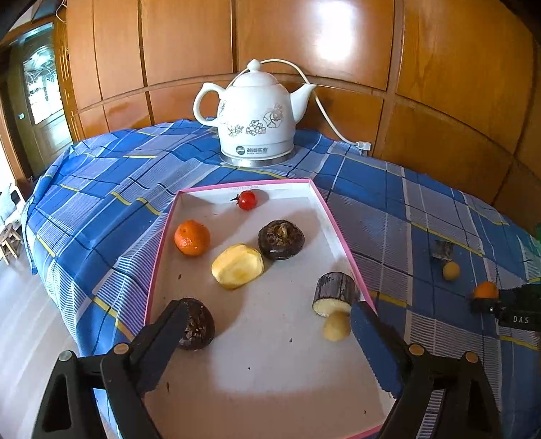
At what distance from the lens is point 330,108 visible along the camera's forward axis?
468 mm

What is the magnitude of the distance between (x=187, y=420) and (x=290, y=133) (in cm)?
43.7

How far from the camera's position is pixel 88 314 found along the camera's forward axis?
0.553 ft

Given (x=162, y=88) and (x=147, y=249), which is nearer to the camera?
(x=147, y=249)

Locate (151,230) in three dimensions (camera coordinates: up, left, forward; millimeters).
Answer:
(-11, 155, 259)

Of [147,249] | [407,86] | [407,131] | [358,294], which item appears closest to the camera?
[358,294]

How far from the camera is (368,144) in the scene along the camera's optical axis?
45.6 centimetres

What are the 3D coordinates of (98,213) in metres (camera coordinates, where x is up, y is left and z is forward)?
(0.017, 0.284, 0.285)

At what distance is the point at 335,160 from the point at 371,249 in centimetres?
23.4

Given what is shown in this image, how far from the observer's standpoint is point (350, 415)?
111 mm

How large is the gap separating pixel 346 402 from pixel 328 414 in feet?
0.059

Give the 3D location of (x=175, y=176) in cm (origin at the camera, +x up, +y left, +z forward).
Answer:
(7.8, 16.8, 36.3)

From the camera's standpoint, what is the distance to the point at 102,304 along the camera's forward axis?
0.180 metres

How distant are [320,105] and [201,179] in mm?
272

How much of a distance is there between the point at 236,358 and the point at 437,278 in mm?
258

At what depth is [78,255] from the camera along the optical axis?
229mm

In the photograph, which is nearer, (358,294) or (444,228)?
(358,294)

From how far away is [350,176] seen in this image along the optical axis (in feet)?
1.237

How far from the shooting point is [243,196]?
28.5 cm

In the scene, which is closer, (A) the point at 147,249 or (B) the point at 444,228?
(A) the point at 147,249

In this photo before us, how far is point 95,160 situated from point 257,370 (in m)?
0.722

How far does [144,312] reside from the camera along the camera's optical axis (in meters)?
0.175

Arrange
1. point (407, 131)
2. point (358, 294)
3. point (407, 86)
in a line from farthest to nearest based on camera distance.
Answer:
point (407, 131) → point (407, 86) → point (358, 294)
